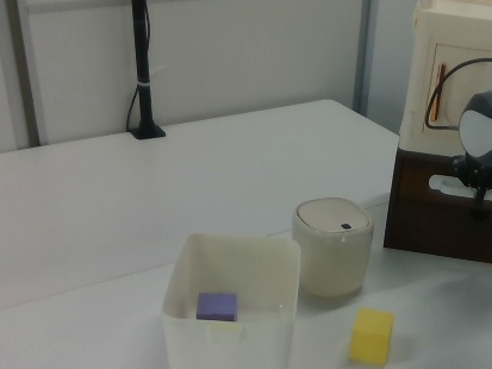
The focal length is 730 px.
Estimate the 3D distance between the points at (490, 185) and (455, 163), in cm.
7.9
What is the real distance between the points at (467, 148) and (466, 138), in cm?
1.5
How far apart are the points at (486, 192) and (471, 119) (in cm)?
32.0
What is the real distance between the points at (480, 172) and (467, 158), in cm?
3.4
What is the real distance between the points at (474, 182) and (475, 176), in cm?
1.1
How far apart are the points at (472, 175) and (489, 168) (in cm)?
4.4
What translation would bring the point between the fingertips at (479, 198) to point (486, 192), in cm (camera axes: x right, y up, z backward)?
0.8, 0.8, 2.4
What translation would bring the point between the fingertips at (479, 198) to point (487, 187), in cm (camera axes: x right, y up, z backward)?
0.7, 1.4, 4.3
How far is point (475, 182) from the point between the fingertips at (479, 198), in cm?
5.0
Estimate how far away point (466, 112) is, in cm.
99.5
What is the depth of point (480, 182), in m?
1.260
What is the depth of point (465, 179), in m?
1.255
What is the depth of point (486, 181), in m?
1.272
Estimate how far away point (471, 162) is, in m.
1.222
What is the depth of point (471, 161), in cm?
122.0
